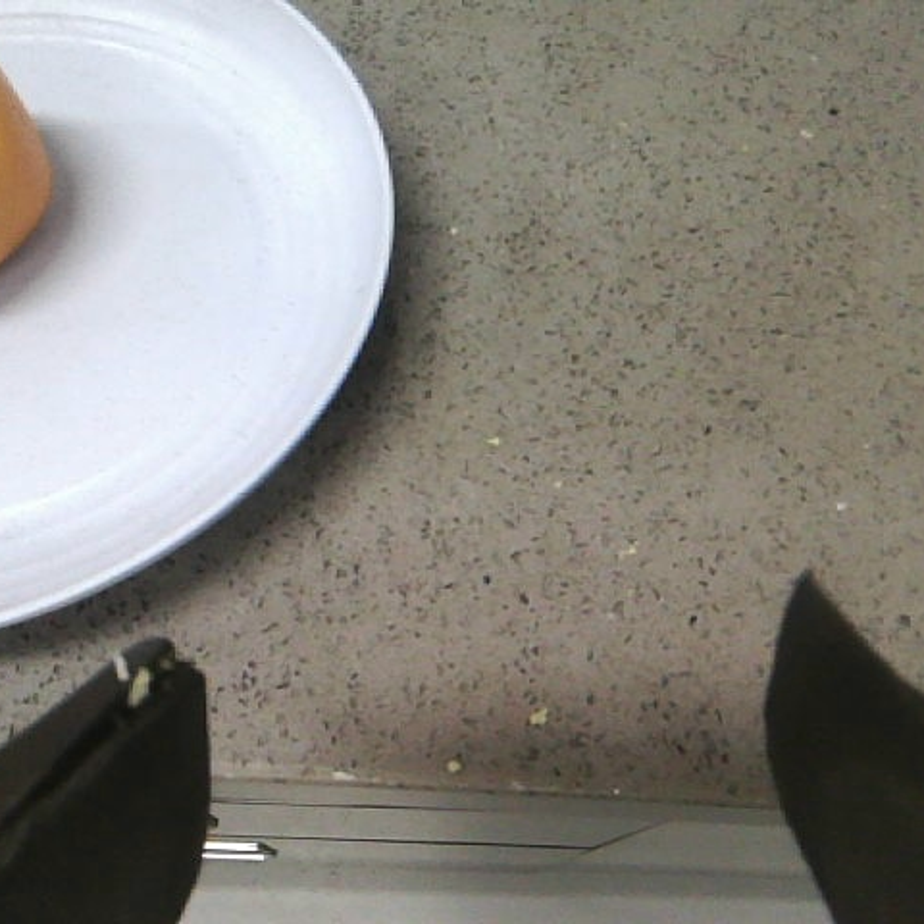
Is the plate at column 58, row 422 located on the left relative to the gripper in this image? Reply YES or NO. YES
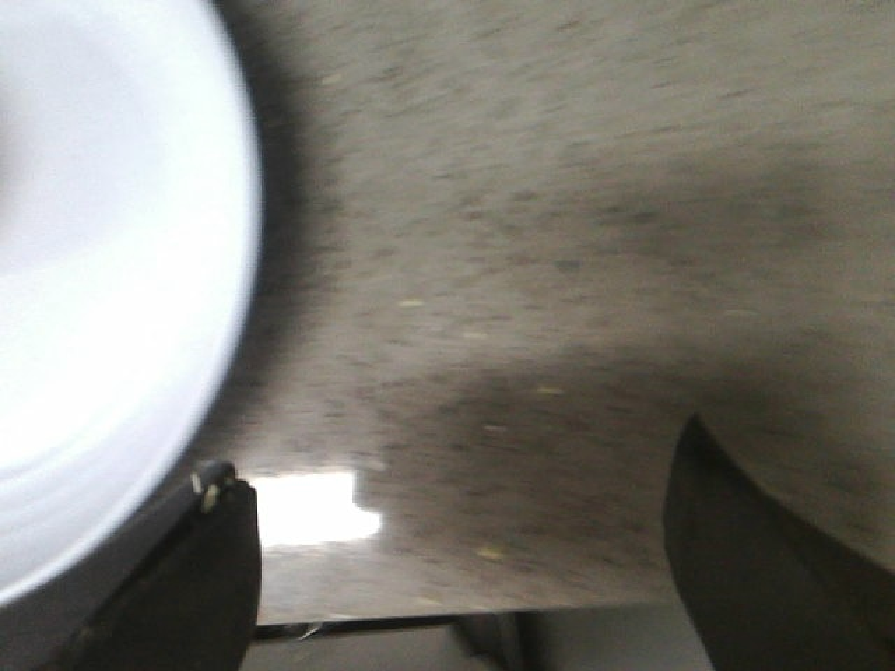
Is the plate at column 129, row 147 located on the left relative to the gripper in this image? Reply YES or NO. YES
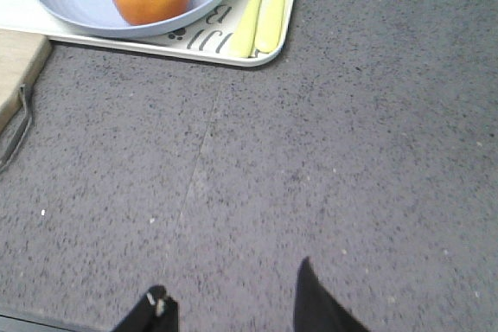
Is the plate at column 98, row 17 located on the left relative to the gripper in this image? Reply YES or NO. YES
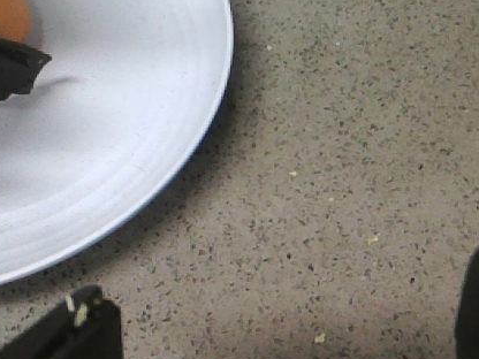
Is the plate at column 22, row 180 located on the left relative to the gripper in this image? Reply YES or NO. YES
